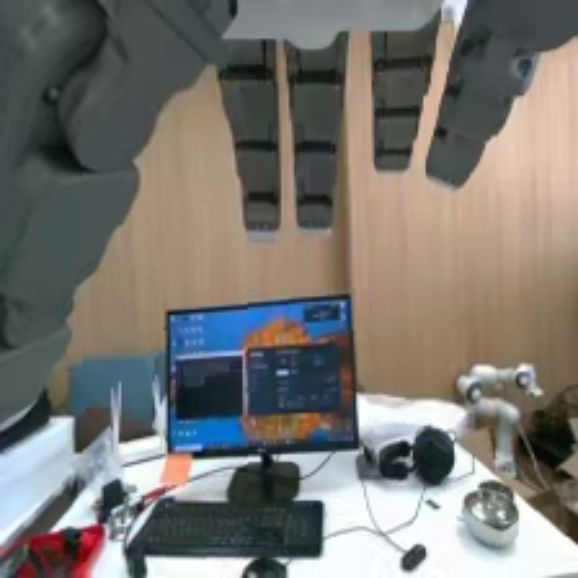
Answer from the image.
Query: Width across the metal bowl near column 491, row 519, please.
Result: Best guess: 10.4 centimetres.
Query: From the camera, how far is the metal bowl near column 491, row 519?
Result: The metal bowl near column 491, row 519 sits about 73.6 centimetres away.
